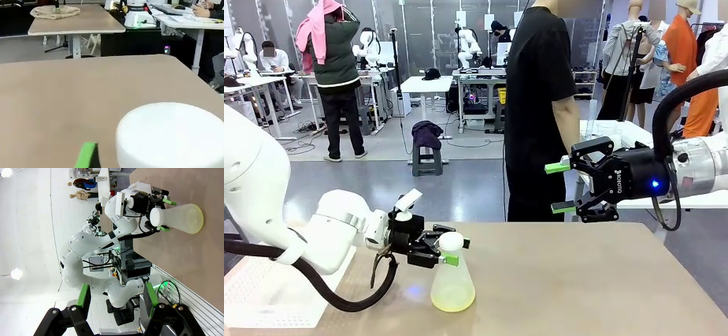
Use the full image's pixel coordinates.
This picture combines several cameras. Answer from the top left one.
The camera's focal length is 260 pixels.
Depth reading at the white round stopper at pixel x=174, y=148, in m? Roughly is fine. Answer in JSON. Answer: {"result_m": 0.11}
Tell me which of the point at x=77, y=67 and the point at x=138, y=99 is more distant from the lens. Answer in JSON. Answer: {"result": "point at x=77, y=67"}
Which is the more faraway one, the point at x=118, y=86 or the point at x=205, y=48? Answer in JSON. Answer: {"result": "point at x=205, y=48"}
